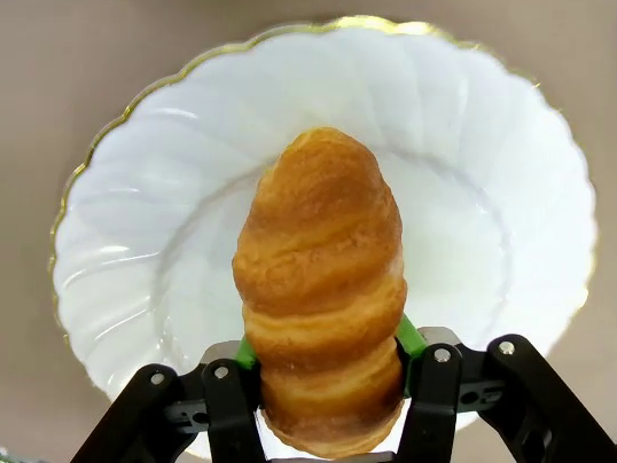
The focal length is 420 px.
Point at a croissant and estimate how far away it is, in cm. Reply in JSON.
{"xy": [321, 280], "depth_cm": 10.0}
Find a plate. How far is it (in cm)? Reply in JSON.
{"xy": [156, 177], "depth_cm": 11.8}
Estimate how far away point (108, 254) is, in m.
0.130
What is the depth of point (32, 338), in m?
0.163
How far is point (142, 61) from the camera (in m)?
0.113
